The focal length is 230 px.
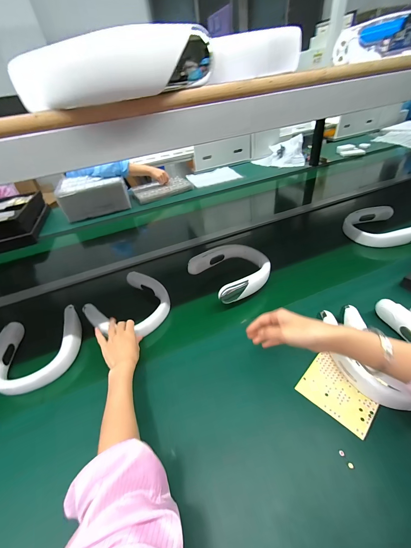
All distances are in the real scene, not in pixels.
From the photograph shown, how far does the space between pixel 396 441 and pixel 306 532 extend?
0.198 m

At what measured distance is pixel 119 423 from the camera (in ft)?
1.109

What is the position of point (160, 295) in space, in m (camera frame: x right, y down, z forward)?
(-0.124, 0.059, 0.629)

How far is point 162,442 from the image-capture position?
38.6 cm

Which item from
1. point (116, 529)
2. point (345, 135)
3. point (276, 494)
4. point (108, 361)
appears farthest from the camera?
point (345, 135)

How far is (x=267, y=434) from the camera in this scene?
15.24 inches

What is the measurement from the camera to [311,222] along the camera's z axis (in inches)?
70.49

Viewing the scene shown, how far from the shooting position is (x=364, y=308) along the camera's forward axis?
2.288 ft

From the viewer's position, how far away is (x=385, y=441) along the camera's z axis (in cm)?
36.2

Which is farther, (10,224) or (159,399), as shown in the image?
(10,224)

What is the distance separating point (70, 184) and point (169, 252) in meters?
0.629

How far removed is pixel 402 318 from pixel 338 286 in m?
0.287

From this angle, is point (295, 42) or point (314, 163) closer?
point (295, 42)

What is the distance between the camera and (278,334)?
13.99 inches

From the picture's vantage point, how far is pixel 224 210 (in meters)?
1.790

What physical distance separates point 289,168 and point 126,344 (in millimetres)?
1418

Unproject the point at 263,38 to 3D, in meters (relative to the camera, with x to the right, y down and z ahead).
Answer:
(0.067, -0.273, 0.266)

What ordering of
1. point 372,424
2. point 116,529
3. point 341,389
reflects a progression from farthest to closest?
1. point 341,389
2. point 372,424
3. point 116,529

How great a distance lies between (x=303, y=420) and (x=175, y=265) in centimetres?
88.3

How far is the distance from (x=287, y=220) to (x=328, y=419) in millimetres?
1689

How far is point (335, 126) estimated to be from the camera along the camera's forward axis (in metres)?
1.783

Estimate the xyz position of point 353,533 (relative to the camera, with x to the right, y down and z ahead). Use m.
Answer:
(0.188, 0.329, 0.290)

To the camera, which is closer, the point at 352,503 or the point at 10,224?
the point at 352,503
